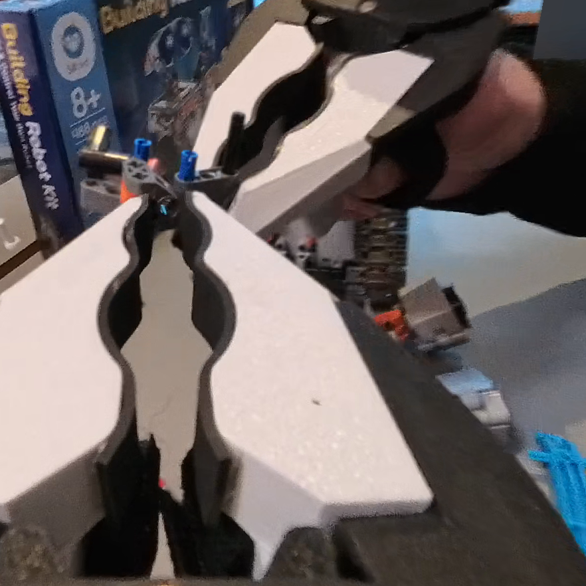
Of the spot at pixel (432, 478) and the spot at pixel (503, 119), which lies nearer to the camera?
spot at pixel (432, 478)
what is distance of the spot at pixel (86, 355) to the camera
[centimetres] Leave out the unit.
7.9
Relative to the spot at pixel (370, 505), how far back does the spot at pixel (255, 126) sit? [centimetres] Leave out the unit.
12.1
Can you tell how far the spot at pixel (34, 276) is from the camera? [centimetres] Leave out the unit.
9.2
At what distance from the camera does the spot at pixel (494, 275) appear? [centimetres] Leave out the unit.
44.4
